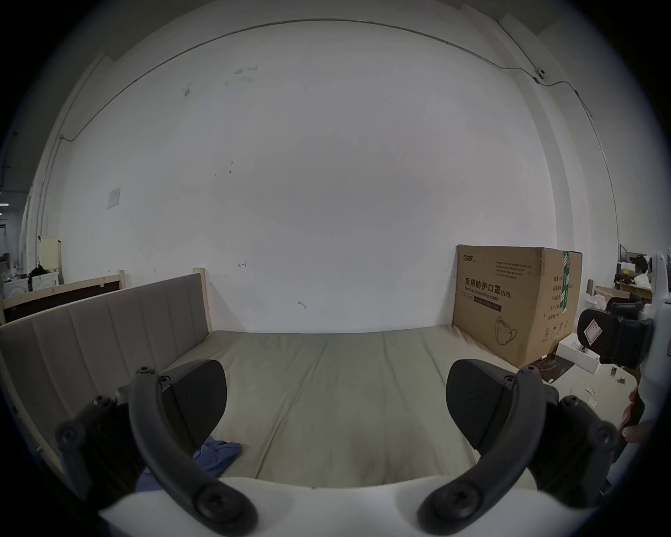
Operator: distance camera pixel column 490, row 237
[A] 41 inches
[B] 20 inches
[C] 29 inches
Robot: A
Operator: From where this photo was taken, how far away is pixel column 258, row 435?
[A] 22 inches
[B] 35 inches
[C] 14 inches
[D] 9 inches
Robot: C
Operator: Checking: how far is pixel column 309, row 130 from my camera right now?
[A] 70 inches
[B] 38 inches
Robot: B
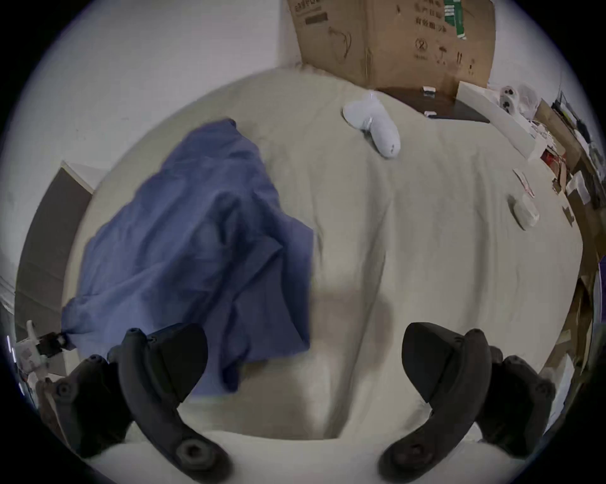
Operator: distance camera pixel column 276, row 134
[A] 9 inches
[B] 2 inches
[C] 5 inches
Robot: A
Operator: From where this photo was taken, how far away is pixel column 246, row 252?
[A] 3 inches
[B] 6 inches
Robot: B
Operator: Checking: how far is pixel column 424, row 171 from my camera right now?
[A] 4 inches
[B] 7 inches
Robot: B
